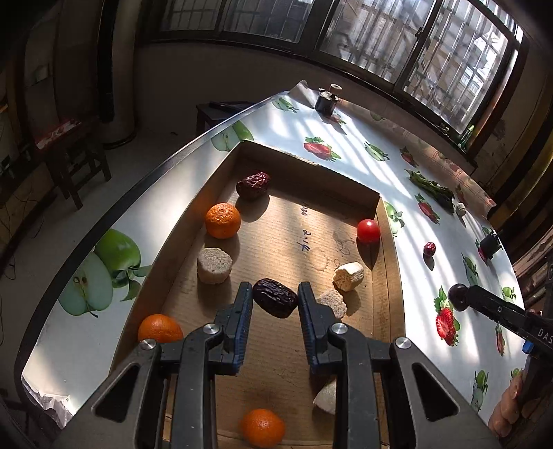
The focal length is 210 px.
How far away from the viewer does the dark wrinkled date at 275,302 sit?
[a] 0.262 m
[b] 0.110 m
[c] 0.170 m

b

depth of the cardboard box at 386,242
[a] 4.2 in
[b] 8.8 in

b

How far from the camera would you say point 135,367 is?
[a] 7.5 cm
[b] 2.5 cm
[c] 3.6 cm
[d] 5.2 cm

d

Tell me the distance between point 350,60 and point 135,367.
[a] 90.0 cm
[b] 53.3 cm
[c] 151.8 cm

c

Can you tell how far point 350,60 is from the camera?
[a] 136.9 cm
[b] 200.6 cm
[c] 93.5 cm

c

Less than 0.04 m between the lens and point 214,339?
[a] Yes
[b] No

b

